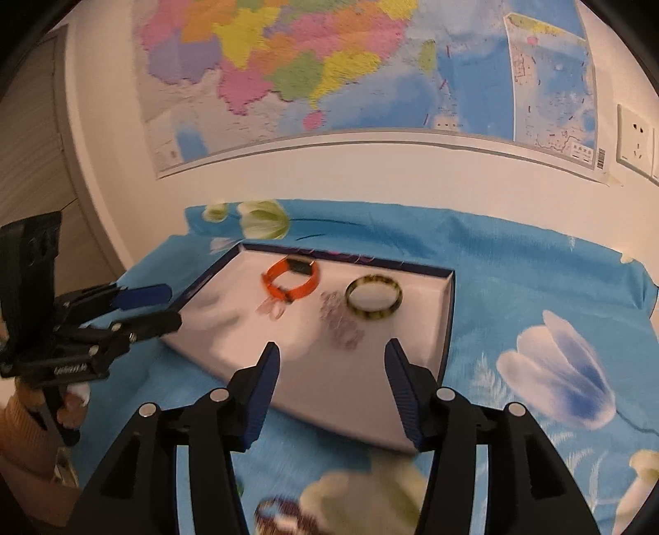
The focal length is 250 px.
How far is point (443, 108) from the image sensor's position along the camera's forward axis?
231 mm

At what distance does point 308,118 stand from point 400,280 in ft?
0.874

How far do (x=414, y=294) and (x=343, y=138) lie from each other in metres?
0.235

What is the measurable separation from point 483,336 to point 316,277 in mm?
192

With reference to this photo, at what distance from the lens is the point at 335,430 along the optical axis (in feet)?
0.473

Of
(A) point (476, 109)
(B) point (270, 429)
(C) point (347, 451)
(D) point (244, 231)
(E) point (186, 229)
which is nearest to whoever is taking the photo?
(C) point (347, 451)

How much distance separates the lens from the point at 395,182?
0.327 metres

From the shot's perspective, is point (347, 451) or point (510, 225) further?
point (510, 225)

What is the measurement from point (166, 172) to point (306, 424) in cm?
66.7

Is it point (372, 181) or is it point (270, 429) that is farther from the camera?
point (372, 181)

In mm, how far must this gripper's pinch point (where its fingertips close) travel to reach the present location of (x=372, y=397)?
84

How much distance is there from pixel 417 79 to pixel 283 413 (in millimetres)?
385

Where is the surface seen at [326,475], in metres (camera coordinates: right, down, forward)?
(-0.003, 0.134, 0.141)

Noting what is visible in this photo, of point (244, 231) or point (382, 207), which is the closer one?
point (382, 207)

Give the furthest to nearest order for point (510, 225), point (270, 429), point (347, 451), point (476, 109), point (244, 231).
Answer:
point (244, 231) > point (510, 225) > point (476, 109) > point (270, 429) > point (347, 451)

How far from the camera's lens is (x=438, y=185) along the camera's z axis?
0.302 meters

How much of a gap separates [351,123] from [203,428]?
0.360m

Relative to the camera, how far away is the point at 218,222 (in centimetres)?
49.5

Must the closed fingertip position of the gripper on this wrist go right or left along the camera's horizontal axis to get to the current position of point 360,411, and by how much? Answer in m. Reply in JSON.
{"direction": "right", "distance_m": 0.022}

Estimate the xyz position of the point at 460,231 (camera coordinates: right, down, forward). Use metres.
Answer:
(0.176, -0.072, 0.306)

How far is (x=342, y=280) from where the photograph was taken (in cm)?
29.6

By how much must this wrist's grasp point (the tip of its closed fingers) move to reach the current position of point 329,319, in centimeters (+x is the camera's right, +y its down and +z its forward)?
(-0.2, -0.1, 12.5)

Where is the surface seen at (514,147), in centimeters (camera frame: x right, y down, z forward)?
(23.0, -17.1, 21.8)

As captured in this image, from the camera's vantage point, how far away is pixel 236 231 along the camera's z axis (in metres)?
0.486

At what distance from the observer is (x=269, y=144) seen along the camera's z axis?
0.363m

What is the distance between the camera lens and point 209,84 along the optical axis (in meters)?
0.314

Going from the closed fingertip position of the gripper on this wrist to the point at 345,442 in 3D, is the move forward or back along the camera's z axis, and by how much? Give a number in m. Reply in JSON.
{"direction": "forward", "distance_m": 0.030}
